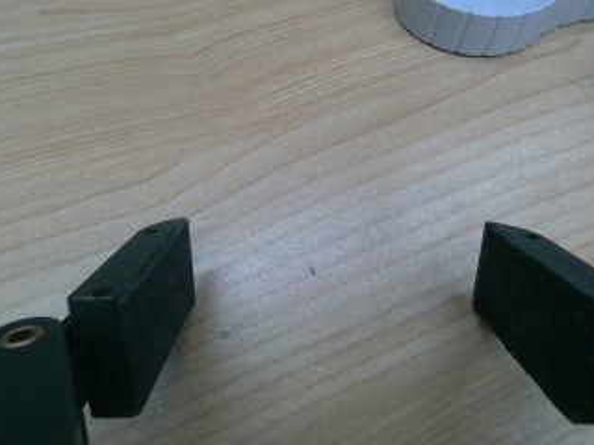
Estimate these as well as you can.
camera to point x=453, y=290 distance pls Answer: 11.2 cm
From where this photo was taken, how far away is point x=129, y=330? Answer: 6.2 cm
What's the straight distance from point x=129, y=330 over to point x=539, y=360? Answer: 6.9 cm
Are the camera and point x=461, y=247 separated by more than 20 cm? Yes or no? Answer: no
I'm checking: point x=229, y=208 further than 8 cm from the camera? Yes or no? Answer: yes
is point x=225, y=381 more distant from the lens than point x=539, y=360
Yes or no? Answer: yes
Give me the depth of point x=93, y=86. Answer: 14.4 cm
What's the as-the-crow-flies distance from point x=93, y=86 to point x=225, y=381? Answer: 11.4 cm
